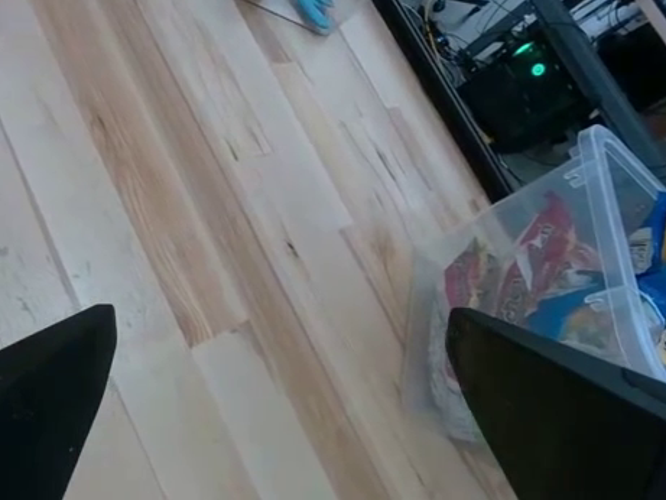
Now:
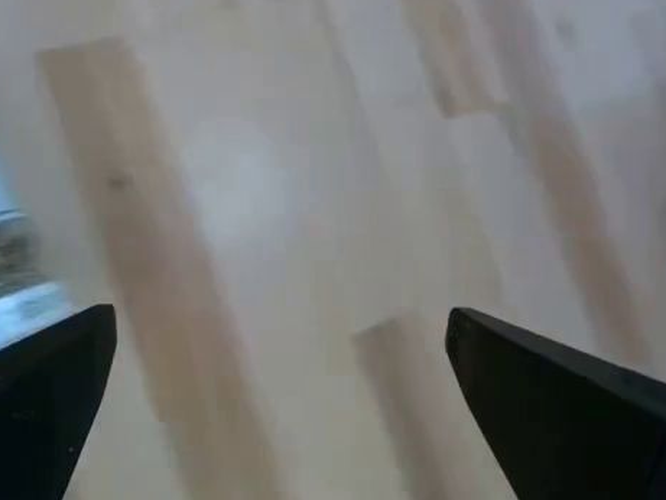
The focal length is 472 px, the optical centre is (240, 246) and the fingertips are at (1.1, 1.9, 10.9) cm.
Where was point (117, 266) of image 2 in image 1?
out of view
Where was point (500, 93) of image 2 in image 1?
[240, 310]
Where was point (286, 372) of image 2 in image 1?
out of view
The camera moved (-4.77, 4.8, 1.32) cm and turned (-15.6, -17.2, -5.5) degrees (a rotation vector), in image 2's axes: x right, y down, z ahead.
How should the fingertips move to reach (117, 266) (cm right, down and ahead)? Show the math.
Match in image 1: out of view, so can't triangulate
Depth by eye ≈ 18.5 cm
Right of the camera = (x - centre x) × depth / focal length = (117 - 240) × 18.5 / 472 = -4.8 cm
Down from the camera = (y - centre y) × depth / focal length = (266 - 246) × 18.5 / 472 = 0.8 cm
Offset = (right, down, depth) - fingertips = (-4.8, 0.8, 18.5) - (1.1, 1.9, 10.9) = (-5.9, -1.1, 7.6) cm
Between the fingers? no
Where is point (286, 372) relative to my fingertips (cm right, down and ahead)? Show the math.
Match in image 1: out of view, so can't triangulate
Depth by eye ≈ 20.0 cm
Right of the camera = (x - centre x) × depth / focal length = (286 - 240) × 20.0 / 472 = 1.9 cm
Down from the camera = (y - centre y) × depth / focal length = (372 - 246) × 20.0 / 472 = 5.3 cm
Offset = (right, down, depth) - fingertips = (1.9, 5.3, 20.0) - (1.1, 1.9, 10.9) = (0.8, 3.4, 9.1) cm
Between the fingers? no
